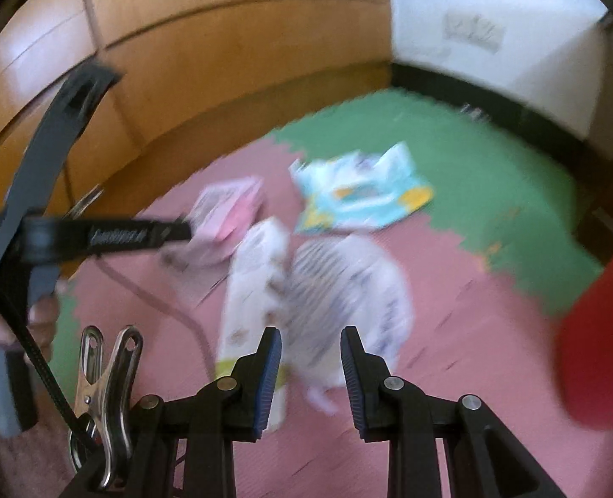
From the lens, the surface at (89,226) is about 0.092 m away.
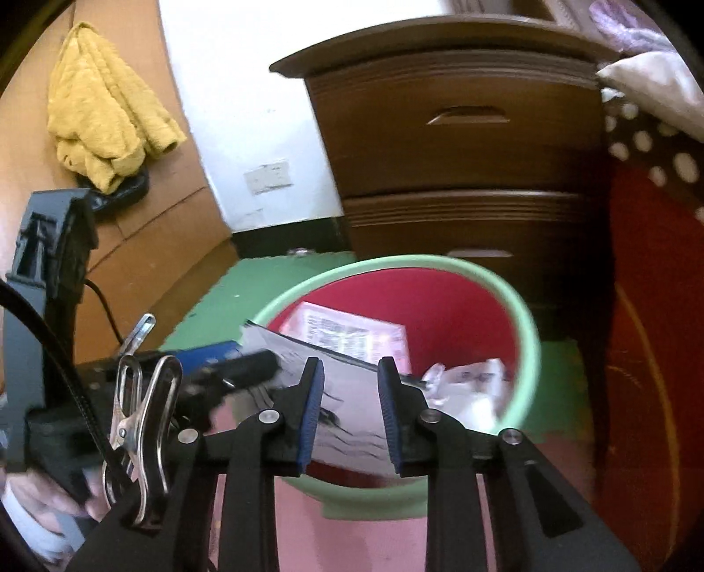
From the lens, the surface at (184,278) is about 0.820 m away.
